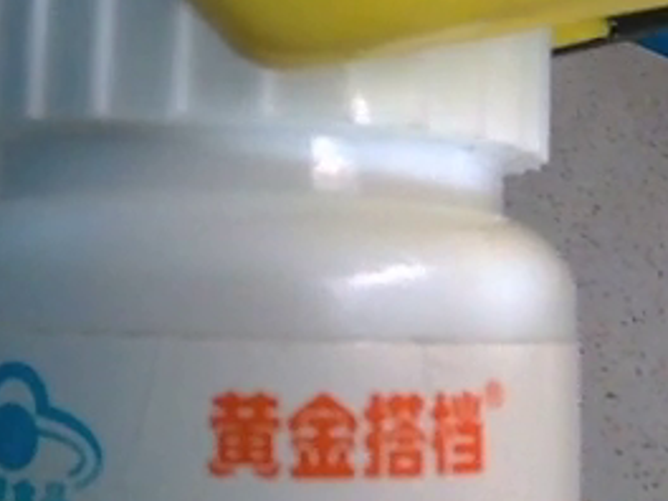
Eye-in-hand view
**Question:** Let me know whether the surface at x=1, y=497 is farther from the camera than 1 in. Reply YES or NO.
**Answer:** YES

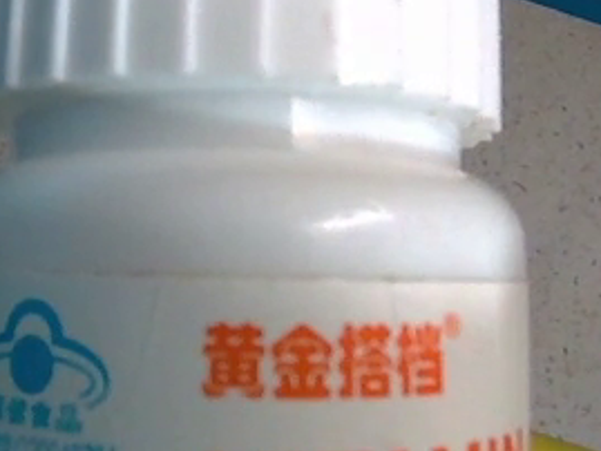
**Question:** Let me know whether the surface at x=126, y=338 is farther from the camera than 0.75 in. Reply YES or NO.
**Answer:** YES

